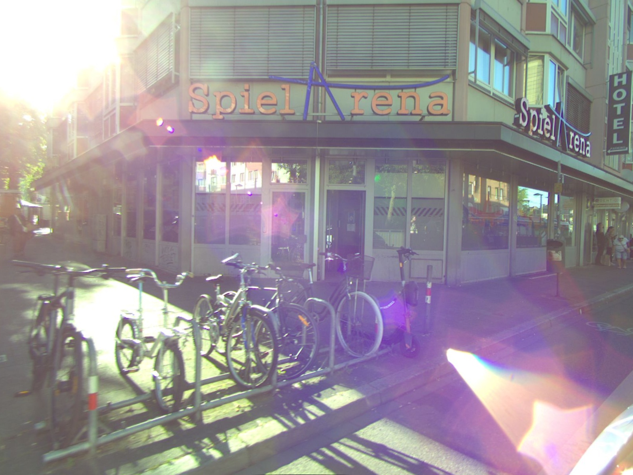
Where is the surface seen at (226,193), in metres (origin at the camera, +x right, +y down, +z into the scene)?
(-2.25, -1.07, 9.77)

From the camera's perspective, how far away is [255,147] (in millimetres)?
8899

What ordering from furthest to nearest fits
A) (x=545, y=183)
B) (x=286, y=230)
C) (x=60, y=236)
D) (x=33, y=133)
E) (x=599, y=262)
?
(x=33, y=133), (x=60, y=236), (x=599, y=262), (x=545, y=183), (x=286, y=230)

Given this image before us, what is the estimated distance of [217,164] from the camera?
1104 cm

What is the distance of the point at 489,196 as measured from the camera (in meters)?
10.7

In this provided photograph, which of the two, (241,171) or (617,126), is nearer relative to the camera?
(241,171)

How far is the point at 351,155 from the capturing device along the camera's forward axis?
31.6ft

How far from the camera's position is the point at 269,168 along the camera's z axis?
11.5 metres

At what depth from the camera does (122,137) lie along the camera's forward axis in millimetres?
9696

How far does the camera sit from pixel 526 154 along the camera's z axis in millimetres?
9702

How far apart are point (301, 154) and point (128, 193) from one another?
7319 mm

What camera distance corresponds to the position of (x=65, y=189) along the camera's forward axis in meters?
21.5

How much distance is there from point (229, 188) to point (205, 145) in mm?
1349

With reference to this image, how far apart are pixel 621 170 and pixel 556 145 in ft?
26.2

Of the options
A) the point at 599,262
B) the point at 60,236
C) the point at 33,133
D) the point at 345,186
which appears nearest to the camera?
the point at 345,186

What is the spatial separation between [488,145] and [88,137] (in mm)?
16329

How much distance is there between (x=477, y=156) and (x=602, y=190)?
38.5 ft

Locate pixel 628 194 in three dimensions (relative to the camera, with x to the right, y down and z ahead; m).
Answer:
(14.82, -2.00, 19.22)

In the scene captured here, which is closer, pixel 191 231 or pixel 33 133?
pixel 191 231

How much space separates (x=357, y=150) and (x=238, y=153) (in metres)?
2.90

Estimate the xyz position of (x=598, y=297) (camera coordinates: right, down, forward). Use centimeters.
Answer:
(614, 125, 880)

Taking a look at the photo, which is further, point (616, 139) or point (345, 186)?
point (616, 139)

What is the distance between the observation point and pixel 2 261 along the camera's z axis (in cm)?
1109
